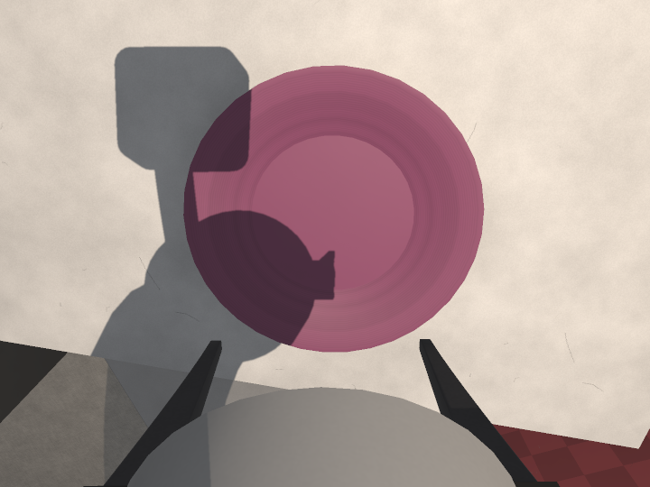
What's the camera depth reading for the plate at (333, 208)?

Approximately 295 millimeters.

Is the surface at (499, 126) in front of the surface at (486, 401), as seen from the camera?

yes

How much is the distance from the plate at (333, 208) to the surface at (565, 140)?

That's roughly 144 millimeters.

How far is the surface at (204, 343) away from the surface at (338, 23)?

Around 228 millimeters.

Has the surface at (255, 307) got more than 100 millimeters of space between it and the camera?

yes

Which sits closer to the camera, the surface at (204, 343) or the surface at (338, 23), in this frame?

The surface at (338, 23), I think.

